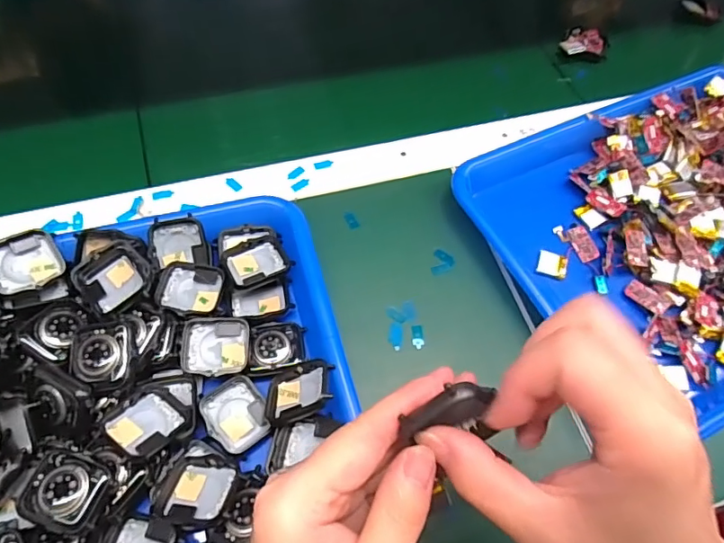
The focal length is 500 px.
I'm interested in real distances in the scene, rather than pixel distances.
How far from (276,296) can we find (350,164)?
0.140 metres

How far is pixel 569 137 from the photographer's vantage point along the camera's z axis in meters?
0.430

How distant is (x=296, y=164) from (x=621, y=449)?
1.087 ft

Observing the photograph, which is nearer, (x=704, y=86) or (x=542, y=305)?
(x=542, y=305)

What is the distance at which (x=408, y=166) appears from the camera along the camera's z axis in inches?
16.99

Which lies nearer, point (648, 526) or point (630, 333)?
point (648, 526)

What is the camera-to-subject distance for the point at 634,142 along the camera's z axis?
1.416ft

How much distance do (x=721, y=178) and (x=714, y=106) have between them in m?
0.094

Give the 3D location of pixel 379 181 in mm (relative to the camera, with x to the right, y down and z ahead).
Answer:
(15, -77, 424)

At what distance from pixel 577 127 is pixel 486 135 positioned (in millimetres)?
77

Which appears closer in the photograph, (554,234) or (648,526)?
(648,526)

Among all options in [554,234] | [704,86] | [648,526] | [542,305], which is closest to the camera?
[648,526]

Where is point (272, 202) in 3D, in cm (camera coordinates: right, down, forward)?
(-6.7, -5.1, 37.0)

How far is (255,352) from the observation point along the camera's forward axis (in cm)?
33.2

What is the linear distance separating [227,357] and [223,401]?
28mm

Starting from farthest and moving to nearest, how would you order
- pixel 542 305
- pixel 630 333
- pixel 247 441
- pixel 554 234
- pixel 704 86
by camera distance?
pixel 704 86, pixel 554 234, pixel 542 305, pixel 247 441, pixel 630 333

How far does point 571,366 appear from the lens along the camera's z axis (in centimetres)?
16.7

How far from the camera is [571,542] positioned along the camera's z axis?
0.580 feet

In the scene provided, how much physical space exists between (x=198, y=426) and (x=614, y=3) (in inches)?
49.25

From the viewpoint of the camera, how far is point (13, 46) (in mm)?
992

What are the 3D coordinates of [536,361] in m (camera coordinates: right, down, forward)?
(0.061, 0.031, 0.175)

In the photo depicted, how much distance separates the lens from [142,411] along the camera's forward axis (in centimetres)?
30.2

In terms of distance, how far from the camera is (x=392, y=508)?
0.190 m
